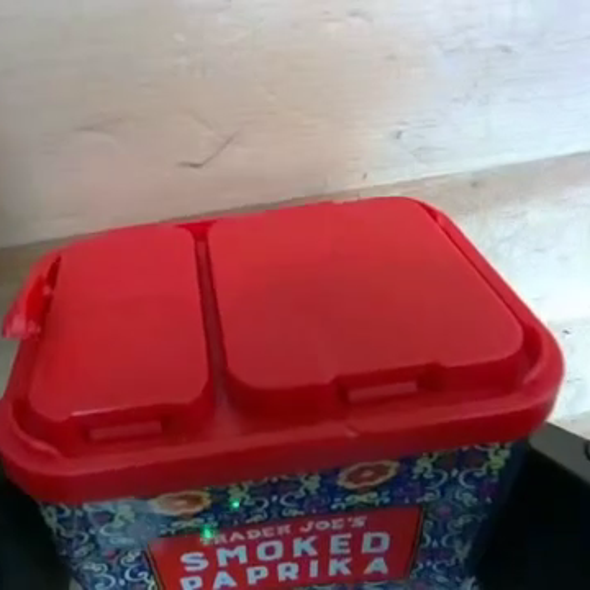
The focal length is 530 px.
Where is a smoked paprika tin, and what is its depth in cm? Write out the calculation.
Location: (276, 402)
Edges: (5, 394), (554, 394)
Span in the image = 554 - 5 = 549 px
Real span: about 6.3 cm
Distance from the camera = focal length * real span / span in the image = 530 * 6.3 / 549 = 6.1 cm
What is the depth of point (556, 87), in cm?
9.1
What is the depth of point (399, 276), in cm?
7.0
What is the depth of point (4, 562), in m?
0.063
